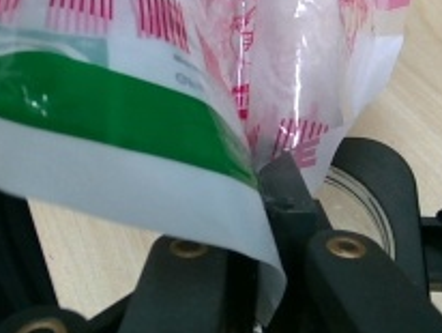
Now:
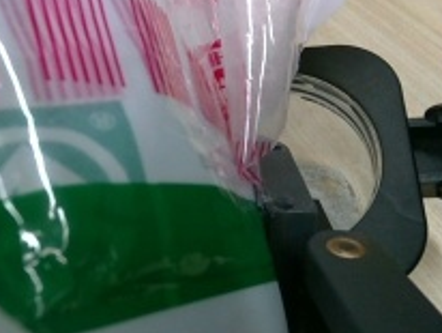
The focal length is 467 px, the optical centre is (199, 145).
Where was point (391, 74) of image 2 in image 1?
[409, 174]
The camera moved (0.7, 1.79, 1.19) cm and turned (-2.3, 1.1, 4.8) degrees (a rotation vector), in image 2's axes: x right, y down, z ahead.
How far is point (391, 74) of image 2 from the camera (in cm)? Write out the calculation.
Same point in image 1: (409, 174)
Lens distortion: small
With the camera's turn undone = (409, 174) rotated by (2.3, -1.1, -4.8) degrees = (399, 138)
Parallax in y = 138 − 74 = 64 px
Pixels from centre = 138 − 145 = -7 px
Depth = (focal length × move down − pixels from centre × move ahead) ÷ parallax = (467 × 1.79 − (-7) × 1.19) ÷ 64 = (835.93 − (-8.33)) ÷ 64 = 844.26 ÷ 64 = 13.2 cm
